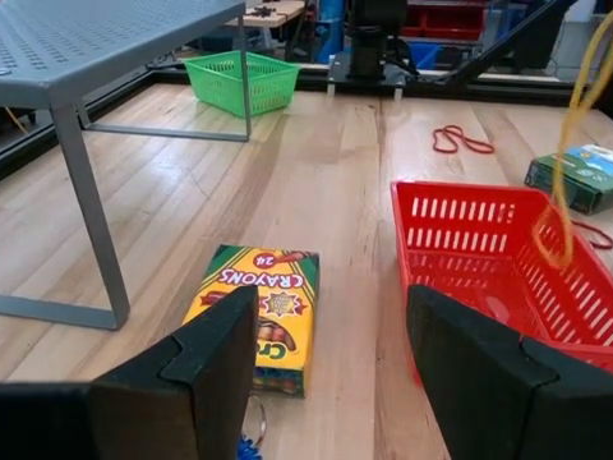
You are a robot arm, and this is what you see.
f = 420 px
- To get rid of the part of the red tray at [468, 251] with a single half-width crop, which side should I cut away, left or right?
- Right
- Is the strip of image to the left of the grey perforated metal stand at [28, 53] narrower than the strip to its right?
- Yes
